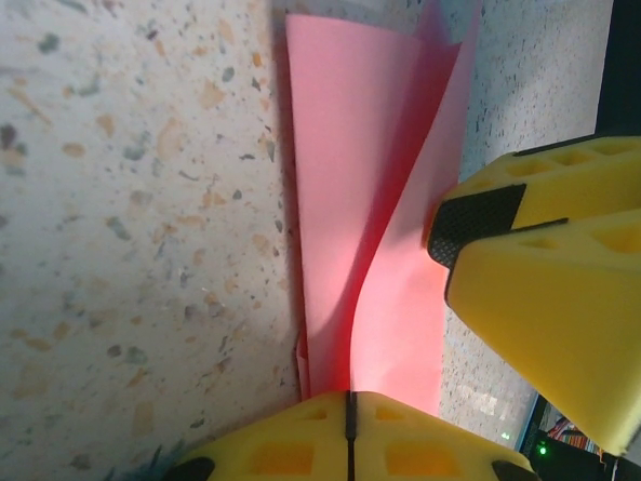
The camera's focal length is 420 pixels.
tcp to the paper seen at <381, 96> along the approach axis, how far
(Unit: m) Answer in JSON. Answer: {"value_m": 0.029}
